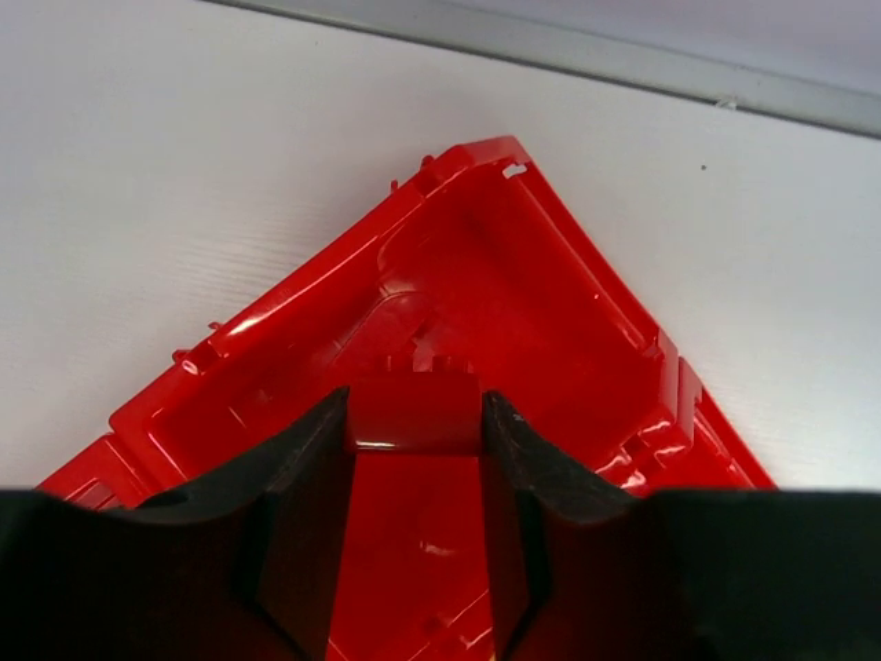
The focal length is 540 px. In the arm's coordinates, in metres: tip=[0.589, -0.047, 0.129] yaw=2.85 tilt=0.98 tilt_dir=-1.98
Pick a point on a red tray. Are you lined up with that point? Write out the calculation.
Red tray: pixel (472, 269)
Going straight down, the gripper lands at: (415, 400)
Gap right in the image ≈ 0.038 m
Gap up in the image ≈ 0.057 m
Image right, in the arm's axes = (cos(yaw), sin(yaw)) = (cos(2.85), sin(2.85)) = (-0.958, 0.287)
Image up, in the arm's axes = (-sin(yaw), cos(yaw)) = (-0.287, -0.958)
Move = gap right × image right + gap up × image up = 0.038 × (-0.958, 0.287) + 0.057 × (-0.287, -0.958) = (-0.053, -0.044) m
New position = tip + move = (0.589, -0.047) + (-0.053, -0.044) = (0.536, -0.091) m
Length of the move = √((-0.053)² + (-0.044)²) = 0.069 m
Lined up (within 0.02 m)? 0.069 ≥ 0.02, so no
